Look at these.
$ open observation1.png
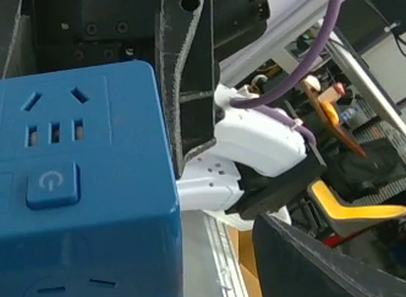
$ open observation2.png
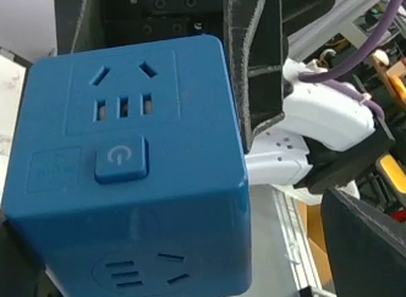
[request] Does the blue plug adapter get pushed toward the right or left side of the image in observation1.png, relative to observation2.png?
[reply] left
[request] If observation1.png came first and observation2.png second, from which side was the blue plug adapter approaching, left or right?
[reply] left
